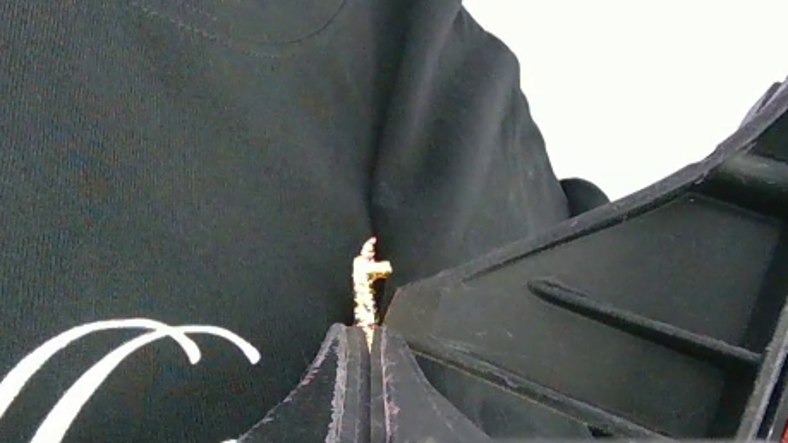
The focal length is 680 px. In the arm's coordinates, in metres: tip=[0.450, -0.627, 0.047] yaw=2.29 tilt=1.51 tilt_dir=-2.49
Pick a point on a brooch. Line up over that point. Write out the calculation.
Brooch: at (368, 275)
Spot straight below the gripper: (367, 343)
Offset right in the picture ≈ 0.008 m
Offset up in the picture ≈ 0.025 m
Picture right, in the arm's axes = (cos(yaw), sin(yaw)) = (cos(2.29), sin(2.29)) = (-0.659, 0.752)
Picture up, in the arm's axes = (-sin(yaw), cos(yaw)) = (-0.752, -0.659)
Move = offset right × picture right + offset up × picture up = 0.008 × (-0.659, 0.752) + 0.025 × (-0.752, -0.659) = (-0.024, -0.010) m
Goal = tip + move = (0.450, -0.627) + (-0.024, -0.010) = (0.426, -0.637) m
Length of the move = √((-0.024)² + (-0.010)²) = 0.026 m
Lined up before the move (within 0.02 m)? 0.026 ≥ 0.02, so no
